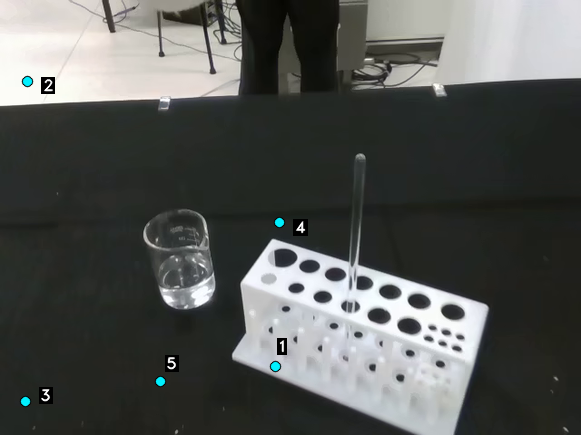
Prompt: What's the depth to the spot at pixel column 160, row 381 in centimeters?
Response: approx. 57.1 cm

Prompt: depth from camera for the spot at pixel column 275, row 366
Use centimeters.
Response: approx. 57.4 cm

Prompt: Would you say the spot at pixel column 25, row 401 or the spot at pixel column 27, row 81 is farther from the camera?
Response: the spot at pixel column 27, row 81

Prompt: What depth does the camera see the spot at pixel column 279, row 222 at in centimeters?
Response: approx. 75.4 cm

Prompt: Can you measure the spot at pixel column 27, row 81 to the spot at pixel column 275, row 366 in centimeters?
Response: approx. 256.0 cm

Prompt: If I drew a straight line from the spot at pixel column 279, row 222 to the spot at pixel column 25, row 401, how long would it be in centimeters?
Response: approx. 36.3 cm

